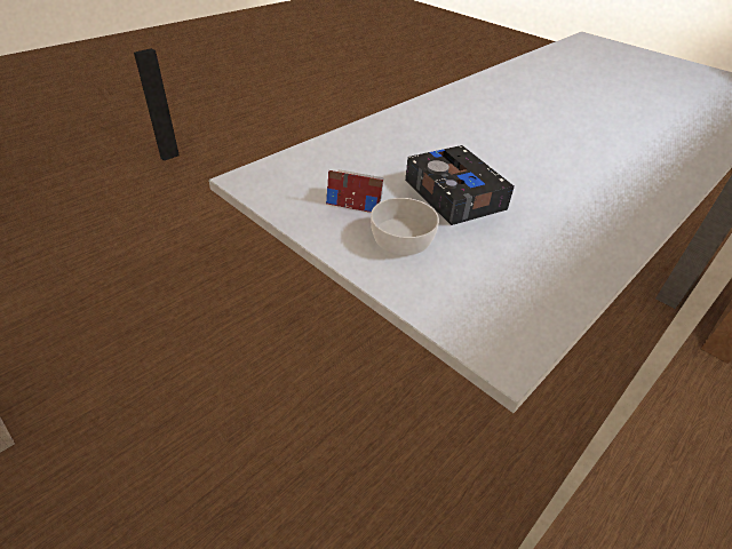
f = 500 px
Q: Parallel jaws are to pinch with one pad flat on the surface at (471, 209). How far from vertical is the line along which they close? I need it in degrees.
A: 90
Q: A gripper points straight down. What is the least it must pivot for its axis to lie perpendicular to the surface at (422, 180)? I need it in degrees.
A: 89
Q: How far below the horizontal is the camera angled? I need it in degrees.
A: 42
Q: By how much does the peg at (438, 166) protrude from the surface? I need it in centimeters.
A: 0.8
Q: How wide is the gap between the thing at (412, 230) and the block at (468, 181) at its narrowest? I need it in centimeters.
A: 5.0
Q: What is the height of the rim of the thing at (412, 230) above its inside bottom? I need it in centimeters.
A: 4.7
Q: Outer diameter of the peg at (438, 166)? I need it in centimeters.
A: 5.0
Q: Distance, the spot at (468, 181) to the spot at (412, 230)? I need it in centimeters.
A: 18.2
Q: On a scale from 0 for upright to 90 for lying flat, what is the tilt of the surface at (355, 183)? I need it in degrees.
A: 15
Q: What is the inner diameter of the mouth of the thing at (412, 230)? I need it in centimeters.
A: 13.6
